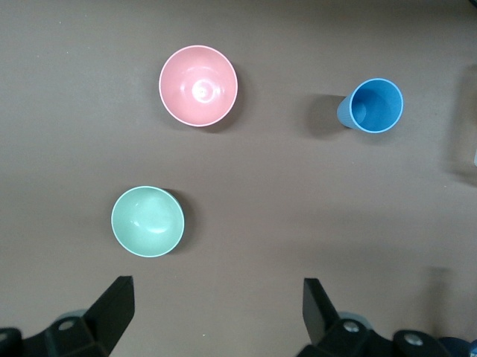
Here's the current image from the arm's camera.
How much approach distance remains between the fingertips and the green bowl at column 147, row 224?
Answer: Roughly 41 cm
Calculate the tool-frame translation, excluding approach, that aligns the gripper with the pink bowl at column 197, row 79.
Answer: 6 cm left and 20 cm up
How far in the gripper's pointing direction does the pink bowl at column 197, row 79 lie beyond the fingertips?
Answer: Roughly 39 cm
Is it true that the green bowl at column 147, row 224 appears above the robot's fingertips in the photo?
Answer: Yes
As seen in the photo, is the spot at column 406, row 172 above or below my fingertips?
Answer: Above
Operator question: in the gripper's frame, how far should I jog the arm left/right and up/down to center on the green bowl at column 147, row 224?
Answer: 17 cm left and 8 cm down
